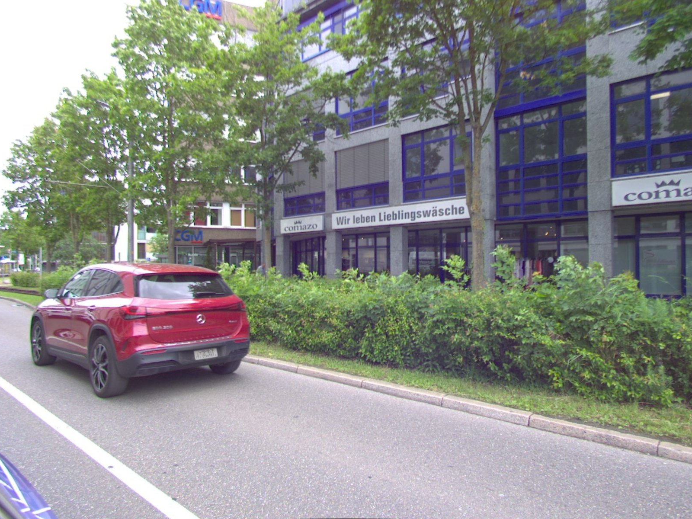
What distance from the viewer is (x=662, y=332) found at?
167 inches

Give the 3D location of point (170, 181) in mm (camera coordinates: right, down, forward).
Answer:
(-10537, -4535, 25890)

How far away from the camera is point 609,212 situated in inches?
506

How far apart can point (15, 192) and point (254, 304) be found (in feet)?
136

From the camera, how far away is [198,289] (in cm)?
451

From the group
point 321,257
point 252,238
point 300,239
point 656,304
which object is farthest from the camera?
point 252,238

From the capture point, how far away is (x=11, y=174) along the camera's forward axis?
34.6m

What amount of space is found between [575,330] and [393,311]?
89.4 inches

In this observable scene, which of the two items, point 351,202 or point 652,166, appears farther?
point 351,202

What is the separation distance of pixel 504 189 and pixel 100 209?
84.1 ft

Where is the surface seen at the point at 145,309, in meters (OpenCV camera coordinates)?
(-2.05, 0.50, 4.42)

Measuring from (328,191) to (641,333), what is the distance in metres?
17.1

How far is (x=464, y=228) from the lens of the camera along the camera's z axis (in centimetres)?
1888

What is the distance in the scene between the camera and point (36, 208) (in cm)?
3661

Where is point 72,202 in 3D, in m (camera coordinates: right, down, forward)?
(-19.40, -3.96, 30.77)

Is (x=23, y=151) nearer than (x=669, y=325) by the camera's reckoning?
No

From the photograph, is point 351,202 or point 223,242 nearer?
point 351,202

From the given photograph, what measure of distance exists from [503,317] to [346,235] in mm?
18288

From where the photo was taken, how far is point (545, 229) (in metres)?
18.2

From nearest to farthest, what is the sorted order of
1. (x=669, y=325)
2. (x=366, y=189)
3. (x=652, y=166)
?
(x=669, y=325), (x=652, y=166), (x=366, y=189)

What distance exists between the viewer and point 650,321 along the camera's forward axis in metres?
4.36

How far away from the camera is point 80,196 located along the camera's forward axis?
103 ft

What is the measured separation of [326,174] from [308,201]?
5.90ft
